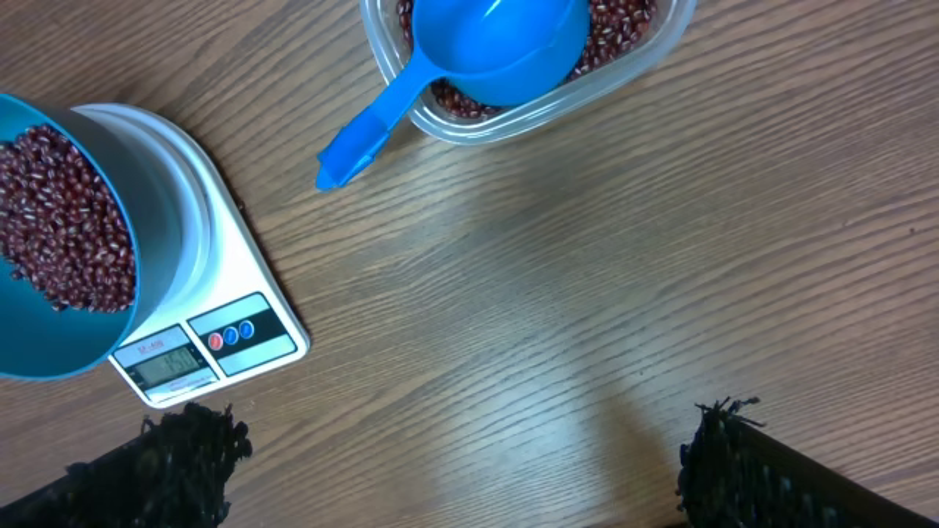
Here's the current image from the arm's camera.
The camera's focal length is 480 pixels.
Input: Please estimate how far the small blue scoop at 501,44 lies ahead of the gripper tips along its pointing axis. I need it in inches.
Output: Approximately 7.4 inches.
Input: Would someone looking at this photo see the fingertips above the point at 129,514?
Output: Yes.
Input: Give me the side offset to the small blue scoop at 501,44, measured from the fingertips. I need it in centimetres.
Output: 1.6 centimetres to the right.
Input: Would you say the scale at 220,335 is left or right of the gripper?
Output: Left.
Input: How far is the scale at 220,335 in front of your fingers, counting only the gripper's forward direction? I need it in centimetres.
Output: Approximately 22.8 centimetres.
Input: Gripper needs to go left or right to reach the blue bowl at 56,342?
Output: Left.
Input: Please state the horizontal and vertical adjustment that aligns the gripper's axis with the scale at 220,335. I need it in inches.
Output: 7.3 inches to the left / 5.0 inches down.
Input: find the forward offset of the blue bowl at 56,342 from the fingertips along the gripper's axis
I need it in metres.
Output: Approximately 0.181 metres.
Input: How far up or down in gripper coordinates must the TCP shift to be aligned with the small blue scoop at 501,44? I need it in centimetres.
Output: 7.1 centimetres up.
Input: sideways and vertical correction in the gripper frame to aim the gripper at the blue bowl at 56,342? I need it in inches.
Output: 10.4 inches to the left / 4.0 inches down.
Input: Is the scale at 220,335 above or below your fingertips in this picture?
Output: Above.
